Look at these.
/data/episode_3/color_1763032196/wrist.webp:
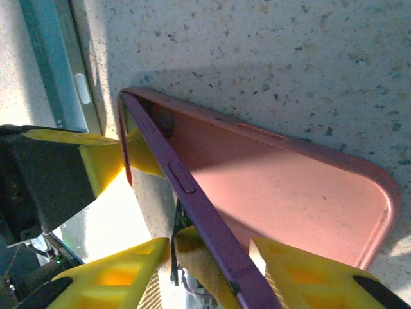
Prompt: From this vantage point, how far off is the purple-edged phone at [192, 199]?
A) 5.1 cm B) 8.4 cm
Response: B)

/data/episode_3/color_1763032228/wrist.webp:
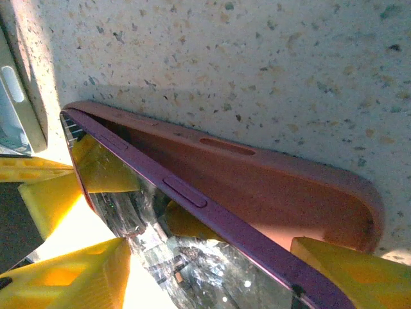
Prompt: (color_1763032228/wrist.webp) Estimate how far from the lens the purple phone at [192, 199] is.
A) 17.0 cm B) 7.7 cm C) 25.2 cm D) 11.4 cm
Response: B)

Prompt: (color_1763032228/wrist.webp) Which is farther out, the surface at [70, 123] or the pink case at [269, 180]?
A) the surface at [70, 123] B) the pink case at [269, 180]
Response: A)

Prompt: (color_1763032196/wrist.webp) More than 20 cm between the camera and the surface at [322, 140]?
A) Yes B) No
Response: B)

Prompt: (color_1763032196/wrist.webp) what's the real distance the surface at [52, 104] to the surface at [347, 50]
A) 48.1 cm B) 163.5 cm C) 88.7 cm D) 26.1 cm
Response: D)

